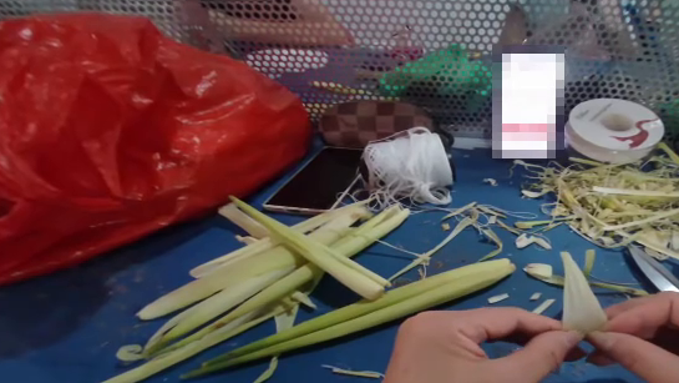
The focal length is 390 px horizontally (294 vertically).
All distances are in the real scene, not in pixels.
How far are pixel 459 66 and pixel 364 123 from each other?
19.5 cm

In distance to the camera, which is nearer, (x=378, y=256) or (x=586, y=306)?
(x=586, y=306)

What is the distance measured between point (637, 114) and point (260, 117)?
42.5 cm

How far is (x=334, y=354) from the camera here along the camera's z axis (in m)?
0.270

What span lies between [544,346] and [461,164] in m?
0.380

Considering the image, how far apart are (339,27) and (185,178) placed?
849 mm

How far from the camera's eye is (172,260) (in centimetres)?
43.1

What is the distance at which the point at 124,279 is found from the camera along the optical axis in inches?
16.19

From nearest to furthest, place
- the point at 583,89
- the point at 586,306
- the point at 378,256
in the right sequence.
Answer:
the point at 586,306
the point at 378,256
the point at 583,89

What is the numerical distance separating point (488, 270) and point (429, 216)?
5.17 inches

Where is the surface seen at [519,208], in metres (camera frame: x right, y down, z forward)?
(0.190, 0.018, 0.394)

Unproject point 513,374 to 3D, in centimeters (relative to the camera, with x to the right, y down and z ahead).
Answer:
(7.2, 10.6, 14.1)

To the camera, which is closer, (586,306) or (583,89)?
(586,306)

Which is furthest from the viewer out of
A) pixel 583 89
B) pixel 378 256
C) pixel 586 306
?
pixel 583 89

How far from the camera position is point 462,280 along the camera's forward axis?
0.955 feet

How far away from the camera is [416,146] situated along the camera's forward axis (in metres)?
0.424

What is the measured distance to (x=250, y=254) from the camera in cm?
37.6

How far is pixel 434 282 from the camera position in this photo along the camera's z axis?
0.296m

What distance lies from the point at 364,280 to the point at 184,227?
24.7 centimetres

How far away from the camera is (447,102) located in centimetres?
57.9

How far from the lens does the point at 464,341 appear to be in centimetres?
15.6

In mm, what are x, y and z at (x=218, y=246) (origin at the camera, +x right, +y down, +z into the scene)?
(-114, 77, 444)
